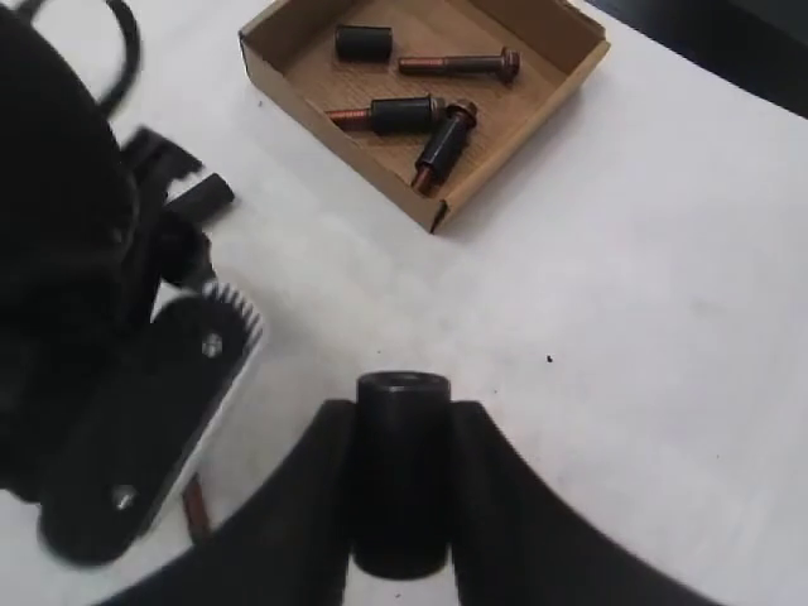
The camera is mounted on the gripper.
### Turn the image upside down: which of the black sleeve near (x=402, y=486) or the spare sleeve near (x=362, y=42) would now appear higher?
the black sleeve

### If the gripper always grabs whichever remaining object is closest to the camera, would it grab the spare sleeve near (x=362, y=42) earlier than the black sleeve near (x=402, y=486)?
no

### A robot ignoring depth compares the image sizes of the black sleeve near (x=402, y=486) and the spare sleeve near (x=362, y=42). Would it underestimate or overestimate the true size of the black sleeve near (x=402, y=486) relative to the spare sleeve near (x=362, y=42)?
overestimate

